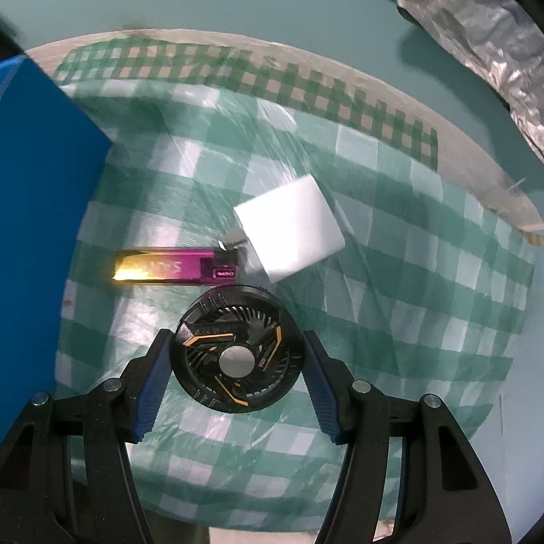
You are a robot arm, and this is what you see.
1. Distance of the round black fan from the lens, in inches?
roughly 4.2 inches
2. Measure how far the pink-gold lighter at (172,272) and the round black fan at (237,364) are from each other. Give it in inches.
roughly 2.8 inches
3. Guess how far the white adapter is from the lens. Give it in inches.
roughly 5.4 inches
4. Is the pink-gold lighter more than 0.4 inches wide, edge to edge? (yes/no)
yes
